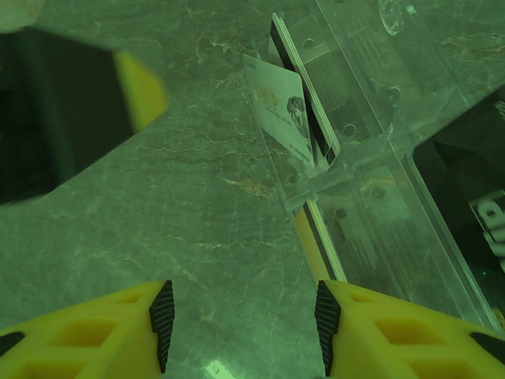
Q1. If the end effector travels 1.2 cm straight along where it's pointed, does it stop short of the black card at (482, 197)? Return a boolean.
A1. True

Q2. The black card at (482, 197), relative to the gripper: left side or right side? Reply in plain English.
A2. My answer: right.

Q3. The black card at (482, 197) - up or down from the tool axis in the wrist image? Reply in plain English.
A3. In the picture, up.

